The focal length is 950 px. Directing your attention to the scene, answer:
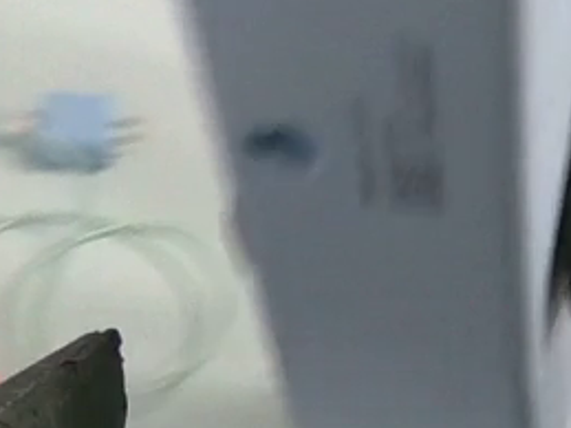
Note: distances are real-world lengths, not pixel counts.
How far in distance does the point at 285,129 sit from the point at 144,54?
1.839 ft

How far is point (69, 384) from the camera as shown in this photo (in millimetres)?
128

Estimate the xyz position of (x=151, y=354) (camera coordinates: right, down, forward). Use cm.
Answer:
(-7.3, 7.8, 54.4)

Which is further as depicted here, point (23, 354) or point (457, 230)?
point (23, 354)

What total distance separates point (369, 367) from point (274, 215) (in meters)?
0.027

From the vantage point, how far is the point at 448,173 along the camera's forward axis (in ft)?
0.361

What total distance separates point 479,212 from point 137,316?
1.508ft

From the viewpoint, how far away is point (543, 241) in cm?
11.7

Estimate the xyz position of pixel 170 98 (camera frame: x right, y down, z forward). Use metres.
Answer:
(-0.073, -0.076, 0.644)

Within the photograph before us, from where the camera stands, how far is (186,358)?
0.548 metres

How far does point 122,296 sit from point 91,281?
0.064 ft

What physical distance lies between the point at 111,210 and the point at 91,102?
0.067 m

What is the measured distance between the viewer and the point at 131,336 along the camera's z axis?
548 millimetres

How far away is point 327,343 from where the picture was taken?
0.134m

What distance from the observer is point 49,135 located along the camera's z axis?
0.579 metres

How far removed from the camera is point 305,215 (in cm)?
12.1

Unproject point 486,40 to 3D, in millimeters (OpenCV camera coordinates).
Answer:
(21, -18, 99)

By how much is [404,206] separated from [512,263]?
0.015 m

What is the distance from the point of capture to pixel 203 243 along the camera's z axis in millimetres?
591
